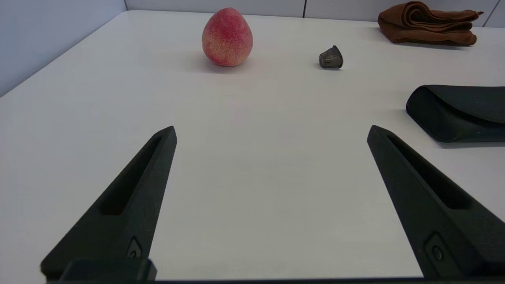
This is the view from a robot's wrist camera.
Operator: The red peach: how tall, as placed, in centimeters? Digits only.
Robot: 7.3
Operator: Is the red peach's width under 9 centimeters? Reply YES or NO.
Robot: YES.
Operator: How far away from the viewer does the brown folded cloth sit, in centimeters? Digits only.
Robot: 46.9
